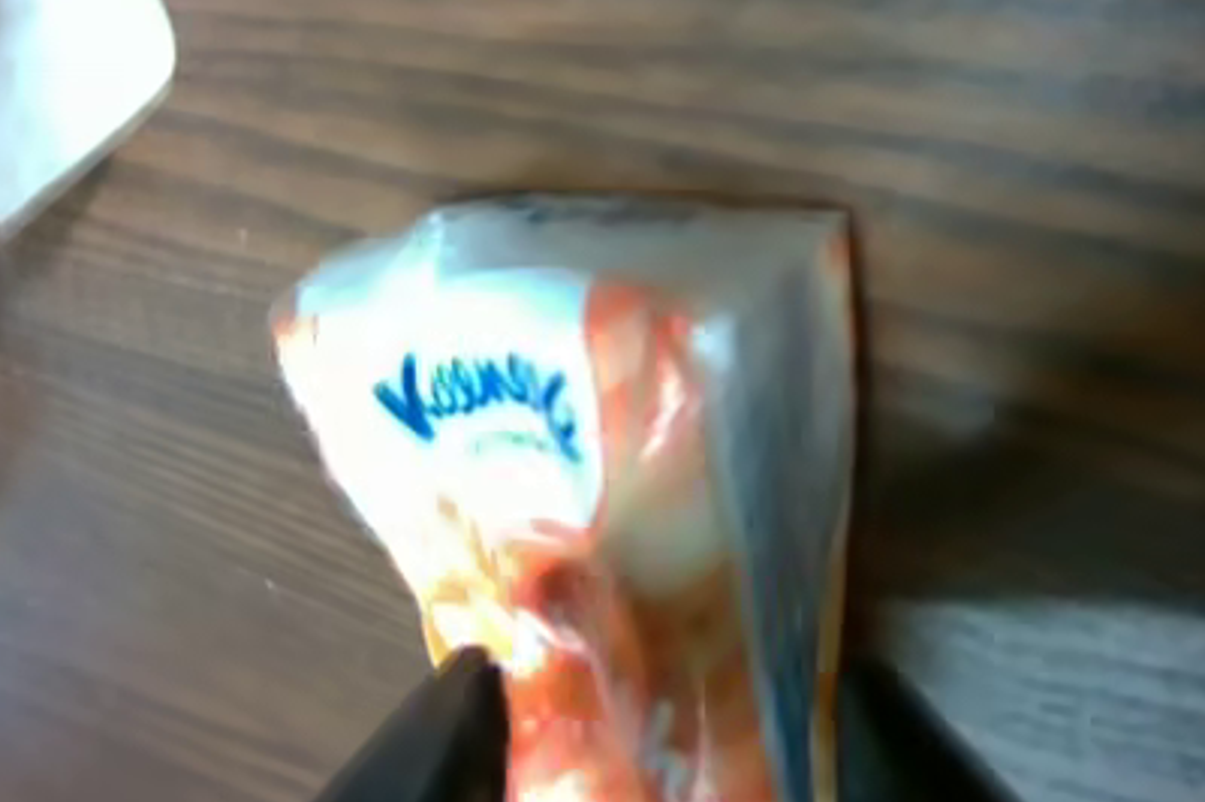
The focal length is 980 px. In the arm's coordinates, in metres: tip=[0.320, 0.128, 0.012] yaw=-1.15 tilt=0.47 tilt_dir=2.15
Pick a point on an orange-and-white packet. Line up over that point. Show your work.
Orange-and-white packet: at (616, 529)
Spot straight below the gripper: (694, 701)
Gap right in the picture: about -0.003 m
Gap up in the picture: about 0.025 m
Picture right, in the arm's axes = (cos(yaw), sin(yaw)) = (cos(-1.15), sin(-1.15)) = (0.408, -0.913)
Picture up, in the arm's axes = (-sin(yaw), cos(yaw)) = (0.913, 0.408)
Move = gap right * picture right + gap up * picture up = -0.003 * (0.408, -0.913) + 0.025 * (0.913, 0.408) = (0.022, 0.013) m
Target = tip + move = (0.320, 0.128) + (0.022, 0.013) = (0.342, 0.141) m
Distance to move = sqrt(0.022^2 + 0.013^2) = 0.026 m
Already lined up (within 0.02 m)? 0.026 >= 0.02, so no
